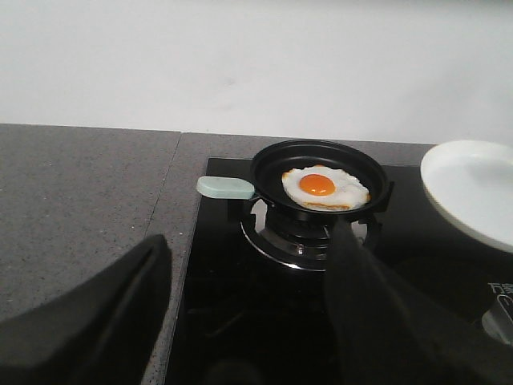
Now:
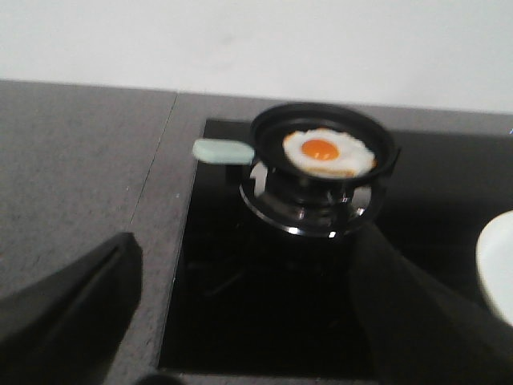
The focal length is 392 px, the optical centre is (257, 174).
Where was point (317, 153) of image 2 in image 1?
[314, 188]
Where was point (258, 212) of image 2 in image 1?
[258, 249]
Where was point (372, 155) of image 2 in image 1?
[366, 189]
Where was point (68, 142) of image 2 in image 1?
[76, 183]
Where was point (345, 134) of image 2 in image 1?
[340, 170]
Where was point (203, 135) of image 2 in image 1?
[206, 174]
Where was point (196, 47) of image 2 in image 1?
[199, 91]
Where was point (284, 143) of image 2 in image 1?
[283, 179]
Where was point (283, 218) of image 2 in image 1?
[282, 254]
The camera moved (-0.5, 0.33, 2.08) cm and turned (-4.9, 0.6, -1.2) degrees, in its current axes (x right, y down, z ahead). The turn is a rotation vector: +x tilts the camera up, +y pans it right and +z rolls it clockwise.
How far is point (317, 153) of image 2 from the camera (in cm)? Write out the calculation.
In image 1: (314, 188)
Lens distortion: small
With the camera's turn undone = (314, 188) rotated by (4.9, -0.6, 1.2) degrees = (310, 156)
Disparity in x = 310 − 317 = -7 px, too small to triangulate
Estimated depth ≈ 43.8 cm
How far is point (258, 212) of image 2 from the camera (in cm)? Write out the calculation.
In image 1: (258, 249)
Lens distortion: small
With the camera's turn undone = (258, 249) rotated by (4.9, -0.6, 1.2) degrees = (253, 215)
Disparity in x = 253 − 258 = -5 px, too small to triangulate
Estimated depth ≈ 45.2 cm
